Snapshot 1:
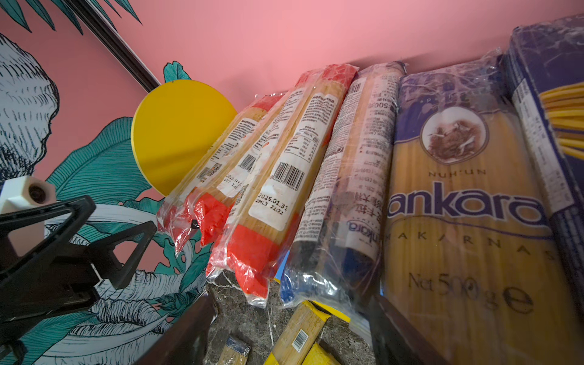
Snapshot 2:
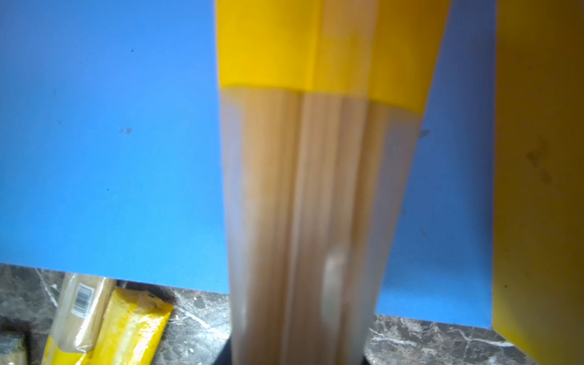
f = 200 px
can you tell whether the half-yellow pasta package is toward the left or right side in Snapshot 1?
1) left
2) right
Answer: 2)
